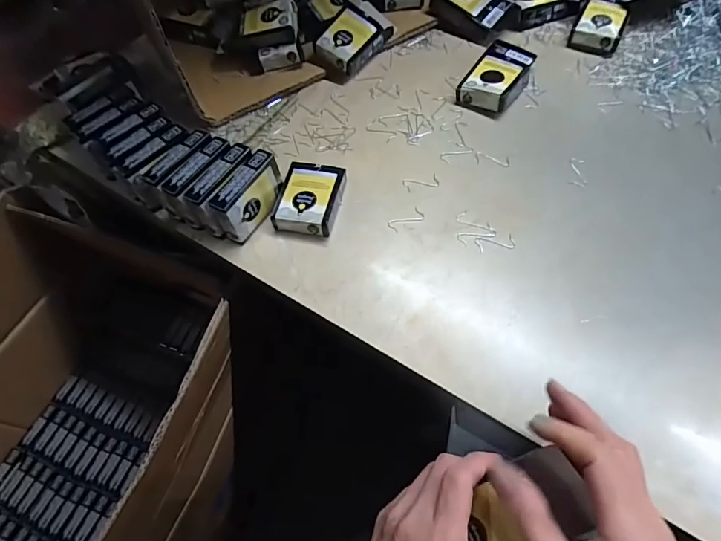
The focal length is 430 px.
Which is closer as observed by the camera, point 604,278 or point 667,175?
point 604,278

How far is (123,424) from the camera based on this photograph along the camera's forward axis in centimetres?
66.8

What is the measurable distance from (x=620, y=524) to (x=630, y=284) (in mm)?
225

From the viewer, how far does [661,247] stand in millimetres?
392

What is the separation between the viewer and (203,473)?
50.1 centimetres

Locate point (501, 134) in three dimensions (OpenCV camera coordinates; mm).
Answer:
(151, -145, 464)

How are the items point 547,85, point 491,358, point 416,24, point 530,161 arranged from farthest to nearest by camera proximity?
point 416,24 → point 547,85 → point 530,161 → point 491,358

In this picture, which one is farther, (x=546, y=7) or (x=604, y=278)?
(x=546, y=7)

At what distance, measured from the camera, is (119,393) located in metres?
0.684

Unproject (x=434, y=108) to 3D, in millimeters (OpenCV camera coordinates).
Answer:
(84, -182, 489)

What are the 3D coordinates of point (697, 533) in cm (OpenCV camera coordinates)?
(22.2, 17.4, 28.6)

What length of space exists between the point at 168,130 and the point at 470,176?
11.73 inches

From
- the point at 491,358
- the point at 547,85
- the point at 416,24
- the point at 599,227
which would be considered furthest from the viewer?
the point at 416,24

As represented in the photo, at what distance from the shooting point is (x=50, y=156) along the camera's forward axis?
48.7 centimetres

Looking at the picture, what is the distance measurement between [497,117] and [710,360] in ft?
0.992

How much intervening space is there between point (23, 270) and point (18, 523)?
0.356 meters

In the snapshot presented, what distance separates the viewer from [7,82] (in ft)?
1.949

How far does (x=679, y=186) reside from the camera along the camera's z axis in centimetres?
42.0

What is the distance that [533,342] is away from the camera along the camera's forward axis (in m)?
0.352

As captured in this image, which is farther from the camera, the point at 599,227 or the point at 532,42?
the point at 532,42

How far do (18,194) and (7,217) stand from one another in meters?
0.031

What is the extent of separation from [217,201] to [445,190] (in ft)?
0.709

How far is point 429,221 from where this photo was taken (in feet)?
1.368
